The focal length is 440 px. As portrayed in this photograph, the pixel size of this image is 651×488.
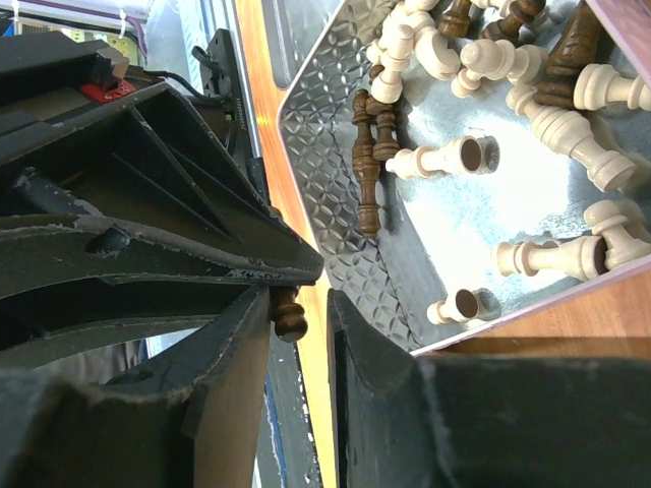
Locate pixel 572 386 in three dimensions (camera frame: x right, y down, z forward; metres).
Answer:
(0.019, 0.011, 0.033)

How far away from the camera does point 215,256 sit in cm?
12.0

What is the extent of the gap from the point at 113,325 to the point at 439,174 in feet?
0.585

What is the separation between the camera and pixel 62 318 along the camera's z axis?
109mm

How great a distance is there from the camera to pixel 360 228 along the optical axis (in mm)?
266

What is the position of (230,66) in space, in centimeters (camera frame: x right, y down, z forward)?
(-9.5, -17.8, 43.2)

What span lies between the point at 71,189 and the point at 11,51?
1.31 inches

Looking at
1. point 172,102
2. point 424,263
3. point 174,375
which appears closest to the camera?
point 174,375

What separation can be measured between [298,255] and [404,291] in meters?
0.131

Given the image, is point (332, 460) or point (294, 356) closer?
point (332, 460)

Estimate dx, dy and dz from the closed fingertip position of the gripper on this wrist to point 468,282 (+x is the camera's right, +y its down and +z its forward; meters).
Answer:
(0.084, 0.003, 0.079)

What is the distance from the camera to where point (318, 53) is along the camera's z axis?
0.808 feet

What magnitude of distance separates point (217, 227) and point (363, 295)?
5.62 inches

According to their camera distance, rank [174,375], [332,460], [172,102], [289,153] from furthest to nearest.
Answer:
[332,460] > [289,153] > [172,102] > [174,375]

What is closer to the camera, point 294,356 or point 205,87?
point 294,356

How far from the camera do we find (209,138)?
0.143 meters

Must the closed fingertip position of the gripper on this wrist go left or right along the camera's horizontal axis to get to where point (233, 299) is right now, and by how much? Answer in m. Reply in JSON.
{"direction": "left", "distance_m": 0.020}

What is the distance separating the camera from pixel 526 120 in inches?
7.72

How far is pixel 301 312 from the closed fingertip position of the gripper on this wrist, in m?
0.007

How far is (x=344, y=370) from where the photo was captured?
3.14 inches

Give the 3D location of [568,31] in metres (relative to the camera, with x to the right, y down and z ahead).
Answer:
(0.090, -0.080, 0.163)

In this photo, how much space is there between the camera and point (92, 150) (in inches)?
4.33

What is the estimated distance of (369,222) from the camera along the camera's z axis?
0.868ft

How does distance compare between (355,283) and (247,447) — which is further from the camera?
(355,283)

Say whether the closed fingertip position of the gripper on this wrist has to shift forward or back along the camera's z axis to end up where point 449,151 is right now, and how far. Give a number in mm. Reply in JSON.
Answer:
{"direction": "forward", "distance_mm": 61}

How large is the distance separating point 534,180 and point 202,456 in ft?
0.595
